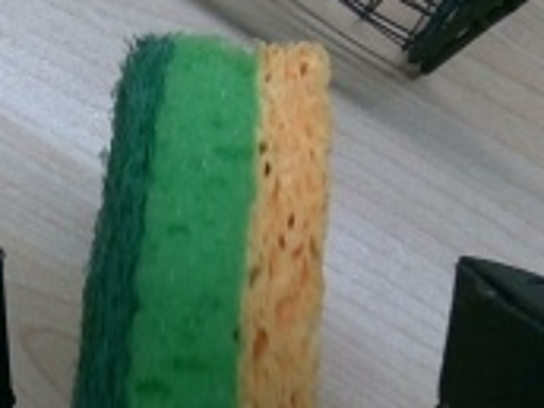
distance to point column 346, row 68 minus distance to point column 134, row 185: 11.0 cm
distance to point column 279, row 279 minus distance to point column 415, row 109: -11.2 cm
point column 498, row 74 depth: 19.4 cm
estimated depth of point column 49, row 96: 17.4 cm
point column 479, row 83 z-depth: 19.3 cm
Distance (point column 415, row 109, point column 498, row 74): 2.4 cm
